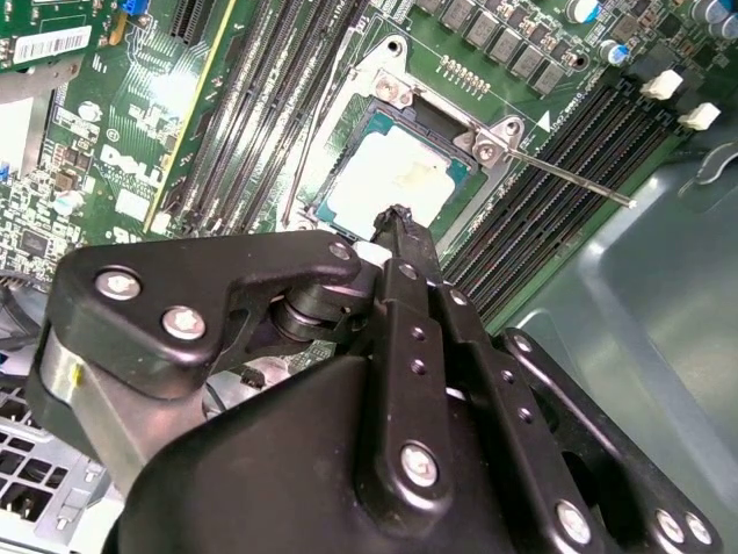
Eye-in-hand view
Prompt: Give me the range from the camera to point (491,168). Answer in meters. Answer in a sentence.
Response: Point (491,168) sits 0.19 meters from the camera.

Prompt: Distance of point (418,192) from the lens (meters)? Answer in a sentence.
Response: The camera sees point (418,192) at a depth of 0.19 meters.

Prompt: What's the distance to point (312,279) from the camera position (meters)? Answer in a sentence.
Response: Point (312,279) lies at roughly 0.11 meters from the camera.

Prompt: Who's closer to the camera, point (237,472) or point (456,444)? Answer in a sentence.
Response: From the camera's viewpoint, the closer of point (237,472) and point (456,444) is point (237,472).

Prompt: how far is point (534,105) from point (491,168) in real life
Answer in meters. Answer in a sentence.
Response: A string stretched from point (491,168) to point (534,105) would measure 0.03 meters.

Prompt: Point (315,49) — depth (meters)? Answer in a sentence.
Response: Seen from the camera, point (315,49) lies at a depth of 0.17 meters.

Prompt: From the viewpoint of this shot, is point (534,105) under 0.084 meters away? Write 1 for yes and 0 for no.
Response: 0

